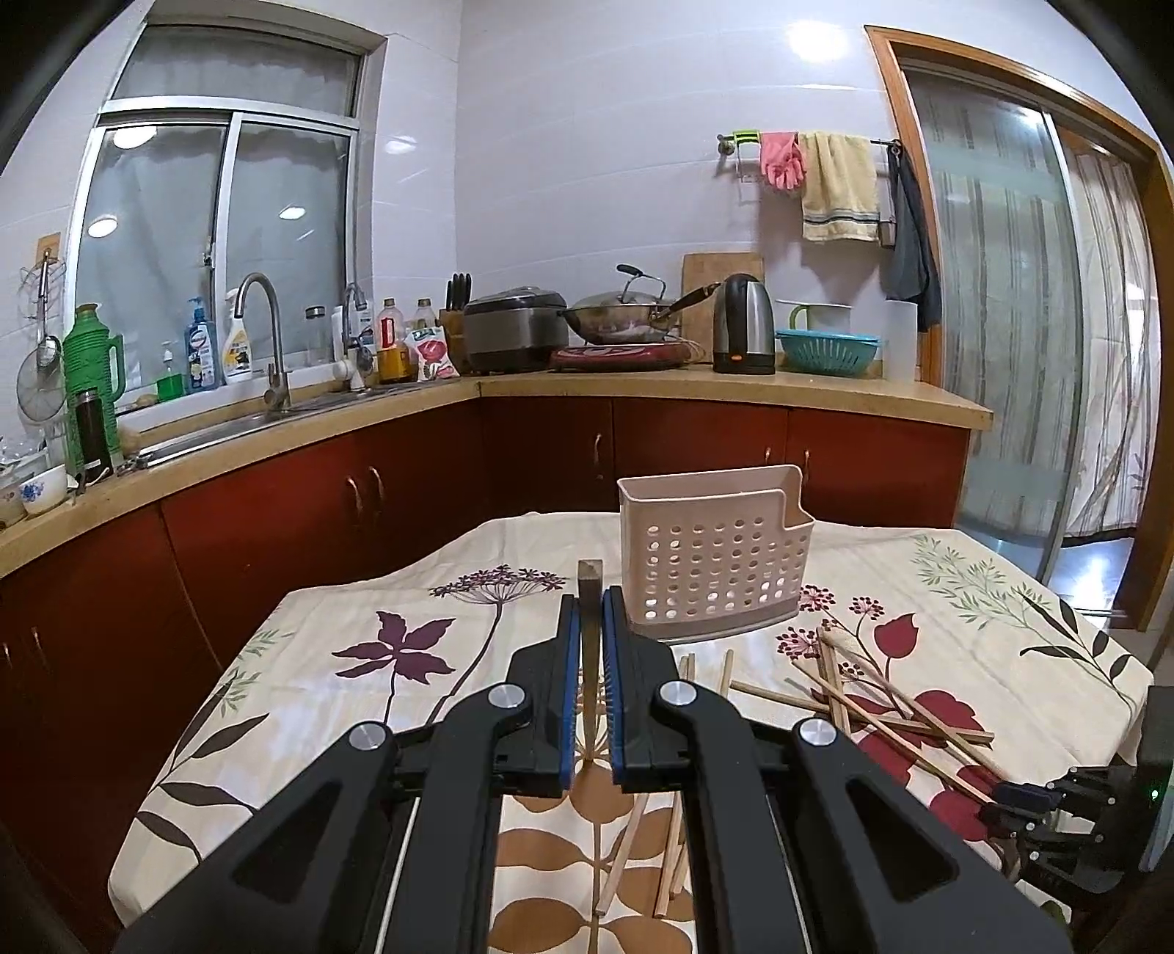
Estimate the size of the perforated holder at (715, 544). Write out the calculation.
True size: about 15.9 cm
Opposite edges: (711, 471), (724, 634)
Size in the image = sqrt((724 - 711)^2 + (634 - 471)^2) = 164 px
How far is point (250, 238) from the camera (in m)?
0.974
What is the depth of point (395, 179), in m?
1.271
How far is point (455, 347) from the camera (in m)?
1.277
